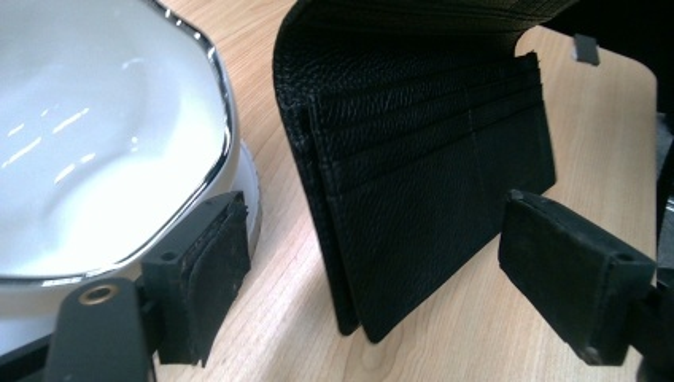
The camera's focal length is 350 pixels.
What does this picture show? An open black wallet stands between dark gripper fingers over a light wood-grain table, with a shiny white bowl on the left.
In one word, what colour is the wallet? Black
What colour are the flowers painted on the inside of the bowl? There are no flowers visible inside the bowl; its inside is plain white.
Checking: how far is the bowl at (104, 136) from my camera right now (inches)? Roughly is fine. Around 7 in
